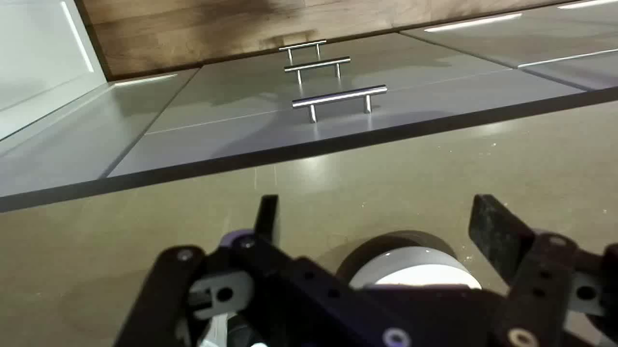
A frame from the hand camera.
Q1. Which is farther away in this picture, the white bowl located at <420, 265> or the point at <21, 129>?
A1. The point at <21, 129>.

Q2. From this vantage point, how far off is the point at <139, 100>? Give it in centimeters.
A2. 74.5 centimeters.

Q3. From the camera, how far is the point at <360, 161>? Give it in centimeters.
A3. 38.7 centimeters.

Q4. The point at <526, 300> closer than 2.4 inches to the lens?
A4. No.

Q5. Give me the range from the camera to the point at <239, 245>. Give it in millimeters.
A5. 113 millimeters.

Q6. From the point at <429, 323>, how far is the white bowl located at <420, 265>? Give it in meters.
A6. 0.309 meters.

